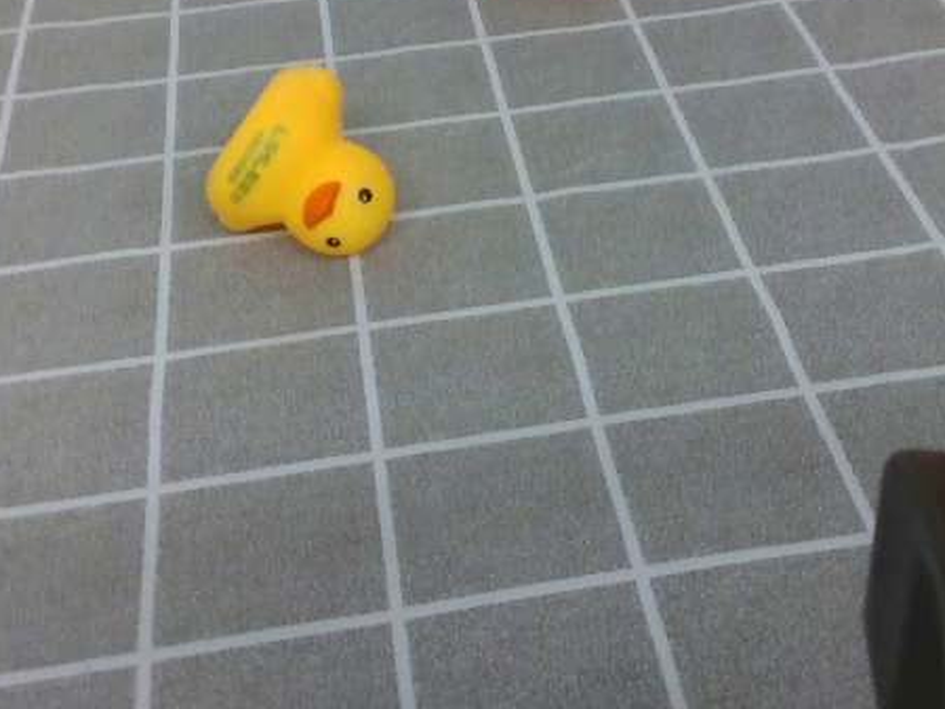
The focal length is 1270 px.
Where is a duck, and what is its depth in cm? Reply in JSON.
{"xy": [287, 171], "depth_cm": 31.5}
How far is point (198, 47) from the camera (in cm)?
41.6
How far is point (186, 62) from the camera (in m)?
0.410
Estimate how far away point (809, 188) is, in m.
0.345
